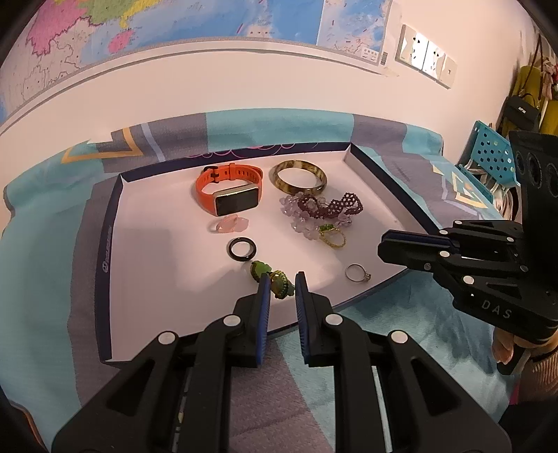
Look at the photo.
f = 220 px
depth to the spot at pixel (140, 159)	25 cm
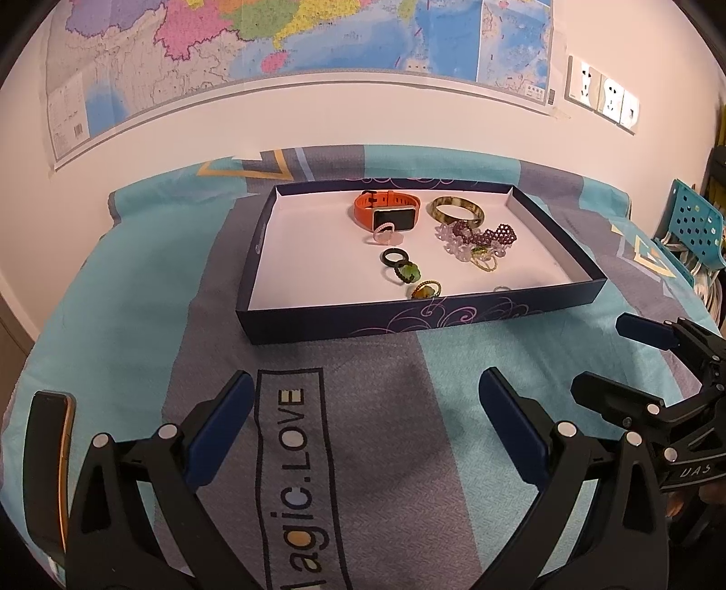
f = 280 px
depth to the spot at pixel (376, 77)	29 cm
